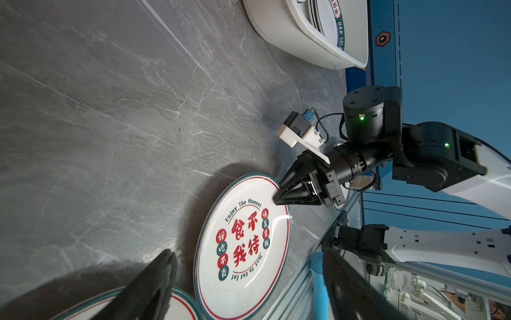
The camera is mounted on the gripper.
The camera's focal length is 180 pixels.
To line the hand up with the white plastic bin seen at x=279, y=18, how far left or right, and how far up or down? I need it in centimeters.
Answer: 4.7 cm right, then 13.8 cm up.
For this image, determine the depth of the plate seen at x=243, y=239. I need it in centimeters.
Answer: Approx. 27.7 cm.
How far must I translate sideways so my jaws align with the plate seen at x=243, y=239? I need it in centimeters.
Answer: 0.5 cm left.
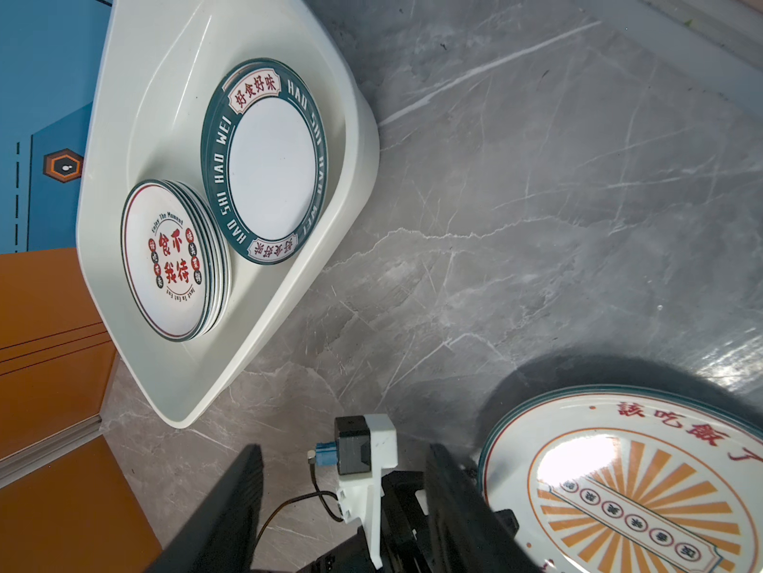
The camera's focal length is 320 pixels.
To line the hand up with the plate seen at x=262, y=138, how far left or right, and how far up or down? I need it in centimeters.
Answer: 7.9 cm left, then 5.7 cm up.
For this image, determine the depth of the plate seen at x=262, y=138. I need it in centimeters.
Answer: Approx. 33.7 cm.
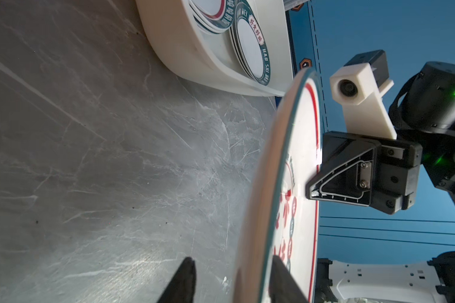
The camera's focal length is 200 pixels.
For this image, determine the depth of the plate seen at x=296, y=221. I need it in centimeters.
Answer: Approx. 19.3 cm.
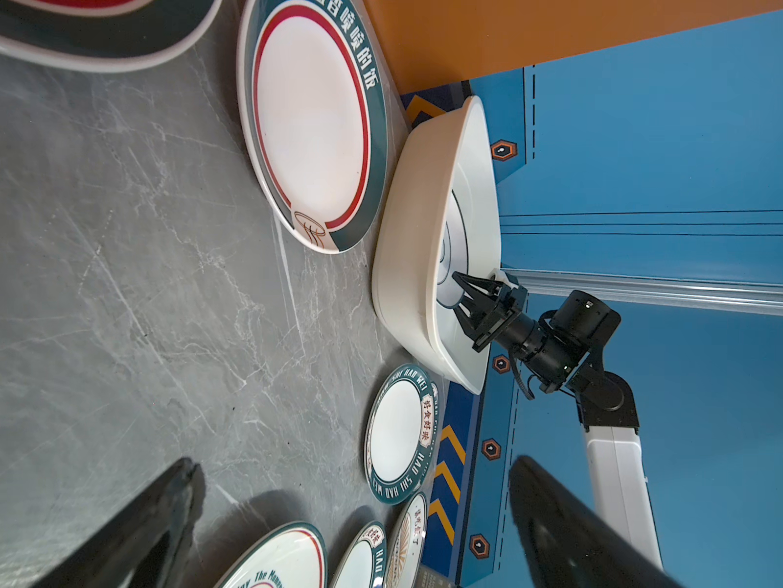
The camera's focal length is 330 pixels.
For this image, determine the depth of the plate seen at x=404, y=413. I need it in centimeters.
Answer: Approx. 50.6 cm.
